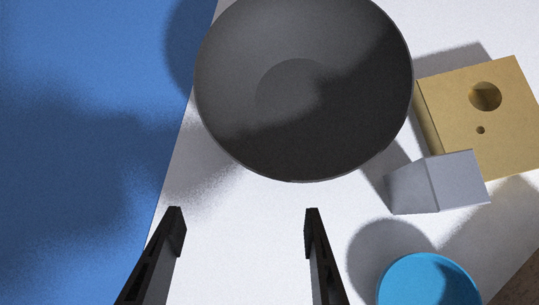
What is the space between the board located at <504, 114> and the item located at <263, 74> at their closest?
about 1.7 cm
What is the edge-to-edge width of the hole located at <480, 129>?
about 0.5 cm
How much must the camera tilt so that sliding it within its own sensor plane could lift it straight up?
about 77 deg
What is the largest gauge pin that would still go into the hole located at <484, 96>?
about 1.9 cm
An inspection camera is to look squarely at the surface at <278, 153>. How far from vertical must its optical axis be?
about 34 deg
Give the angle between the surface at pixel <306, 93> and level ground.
about 0 deg
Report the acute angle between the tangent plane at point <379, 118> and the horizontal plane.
about 45 deg
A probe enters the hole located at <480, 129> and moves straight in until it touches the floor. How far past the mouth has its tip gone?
about 0.3 cm
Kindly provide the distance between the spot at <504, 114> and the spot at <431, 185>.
about 9.0 cm
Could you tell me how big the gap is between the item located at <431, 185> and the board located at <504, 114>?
about 1.1 cm
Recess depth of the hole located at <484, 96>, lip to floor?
about 1.2 cm
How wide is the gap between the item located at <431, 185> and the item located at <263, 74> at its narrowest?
about 1.2 cm
